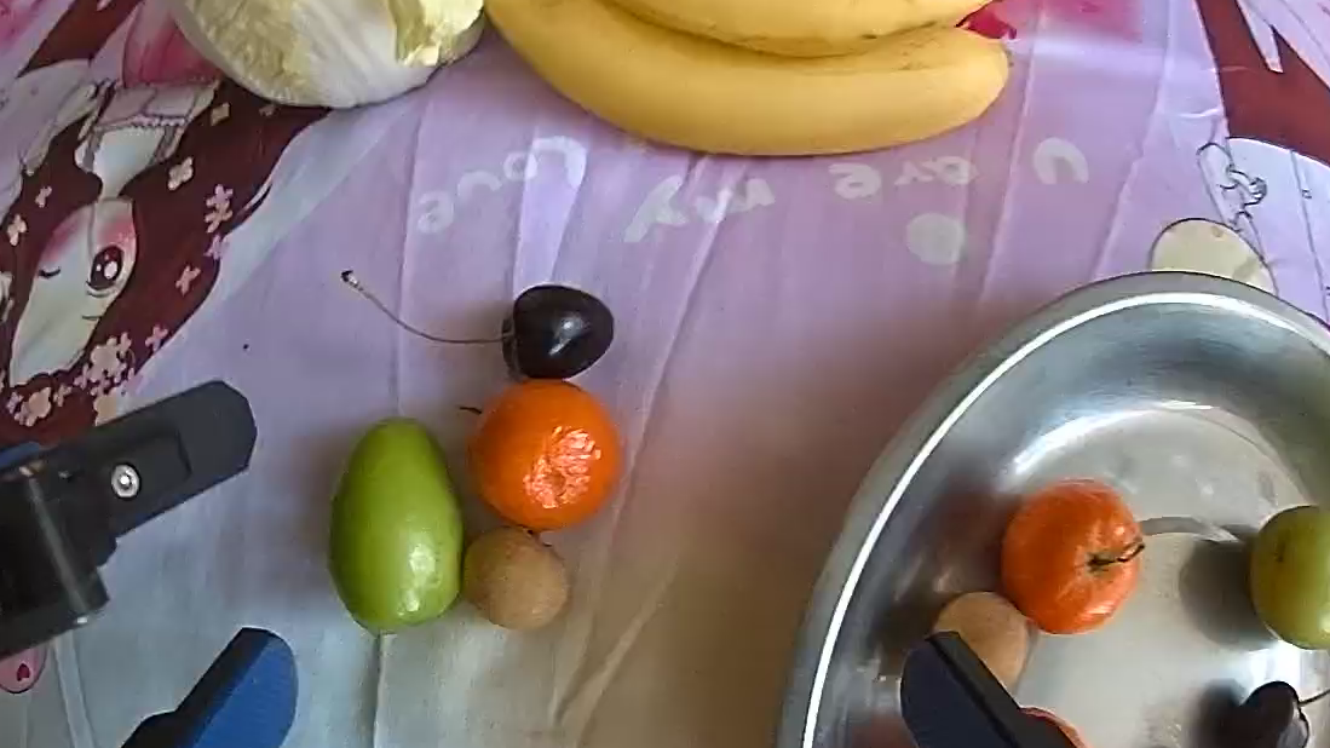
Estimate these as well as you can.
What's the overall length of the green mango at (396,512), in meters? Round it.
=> about 0.05 m
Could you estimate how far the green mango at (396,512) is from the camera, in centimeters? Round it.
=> about 17 cm
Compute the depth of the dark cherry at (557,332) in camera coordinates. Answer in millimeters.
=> about 188 mm
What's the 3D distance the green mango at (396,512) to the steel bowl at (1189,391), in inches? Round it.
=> about 9 in
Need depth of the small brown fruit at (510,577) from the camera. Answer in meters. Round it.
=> about 0.18 m
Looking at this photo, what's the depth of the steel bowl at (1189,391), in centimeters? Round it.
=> about 16 cm
